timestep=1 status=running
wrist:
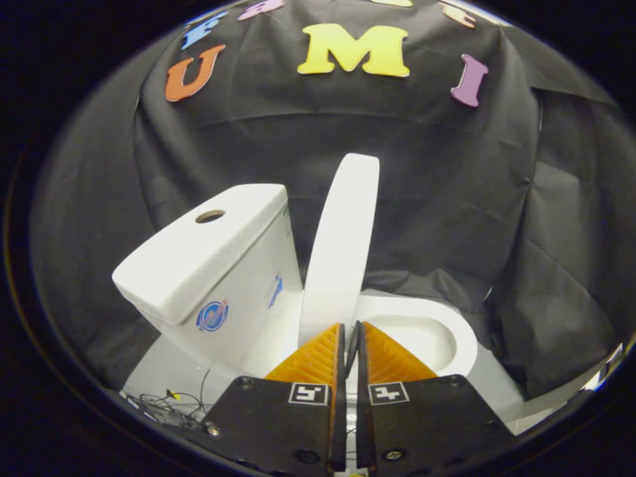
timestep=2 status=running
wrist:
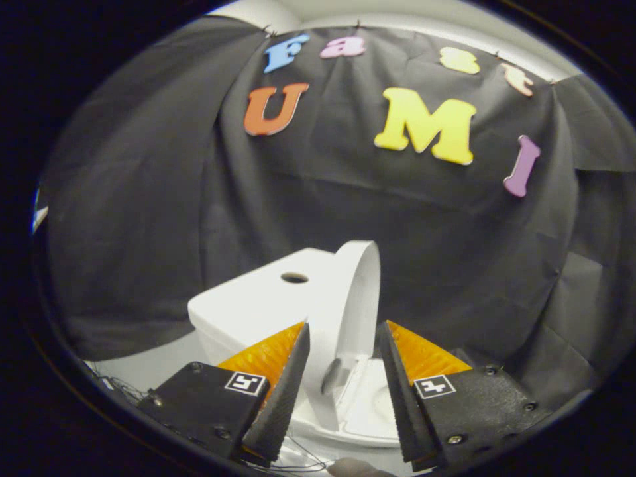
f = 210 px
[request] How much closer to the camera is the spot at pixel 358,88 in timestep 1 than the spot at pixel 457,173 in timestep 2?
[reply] 102 mm
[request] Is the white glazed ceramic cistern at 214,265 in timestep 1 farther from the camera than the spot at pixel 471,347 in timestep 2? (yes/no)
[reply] No
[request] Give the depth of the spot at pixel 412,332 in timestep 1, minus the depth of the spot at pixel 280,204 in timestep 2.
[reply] -505 mm
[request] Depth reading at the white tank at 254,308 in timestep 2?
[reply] 237 mm
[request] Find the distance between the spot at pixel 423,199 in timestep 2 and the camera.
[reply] 760 mm
